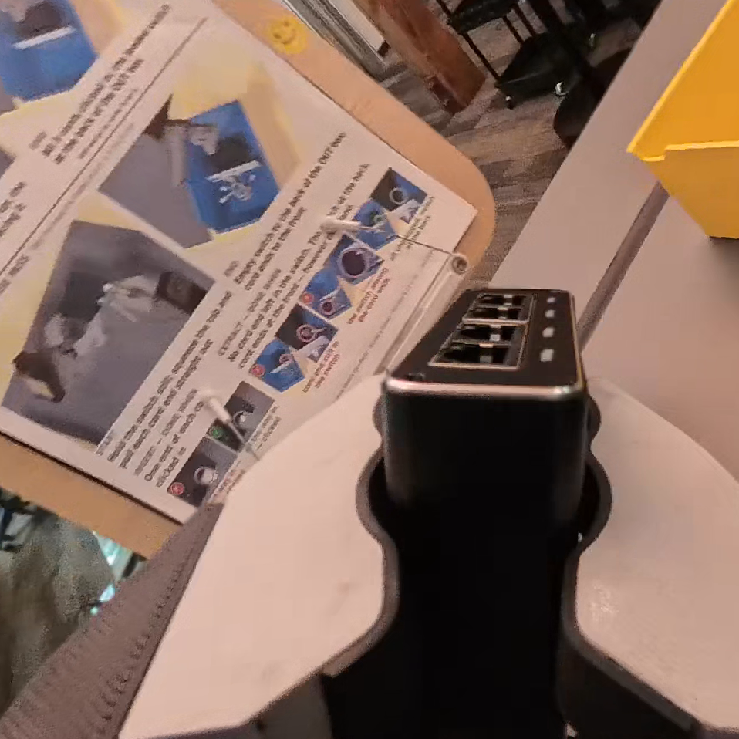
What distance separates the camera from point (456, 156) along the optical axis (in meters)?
0.46

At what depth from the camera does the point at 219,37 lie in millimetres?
436

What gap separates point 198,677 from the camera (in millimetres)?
70

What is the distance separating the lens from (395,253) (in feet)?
1.44

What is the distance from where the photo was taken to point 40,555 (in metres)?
4.50

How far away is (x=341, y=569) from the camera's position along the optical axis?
0.08m

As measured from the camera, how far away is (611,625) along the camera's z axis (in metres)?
0.07

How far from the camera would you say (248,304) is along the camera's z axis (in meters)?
0.43

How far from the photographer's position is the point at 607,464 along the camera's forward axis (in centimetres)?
9.3
